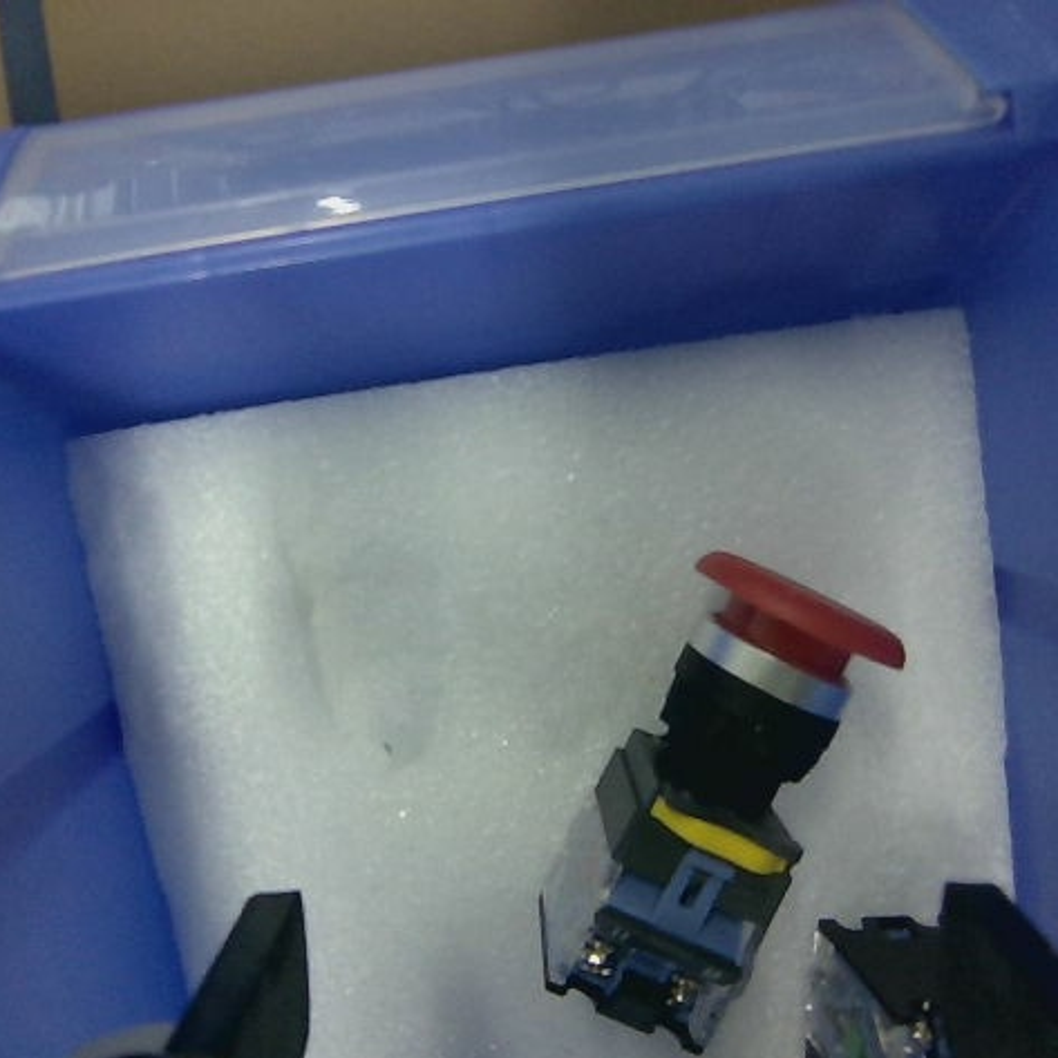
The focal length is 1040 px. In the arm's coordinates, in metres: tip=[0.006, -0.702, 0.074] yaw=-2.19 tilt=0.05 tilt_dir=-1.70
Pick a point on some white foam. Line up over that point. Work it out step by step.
White foam: at (397, 609)
Where the gripper would land: (606, 882)
Gap right in the picture: about -0.037 m
Gap up in the picture: about 0.041 m
Picture right, in the arm's axes = (cos(yaw), sin(yaw)) = (cos(-2.19), sin(-2.19)) = (-0.580, -0.814)
Picture up, in the arm's axes = (-sin(yaw), cos(yaw)) = (0.814, -0.580)
Move = gap right * picture right + gap up * picture up = -0.037 * (-0.580, -0.814) + 0.041 * (0.814, -0.580) = (0.055, 0.006) m
New position = tip + move = (0.006, -0.702) + (0.055, 0.006) = (0.061, -0.696) m
Length of the move = sqrt(0.055^2 + 0.006^2) = 0.055 m
Lined up before moving (within 0.02 m)? 0.055 >= 0.02, so no
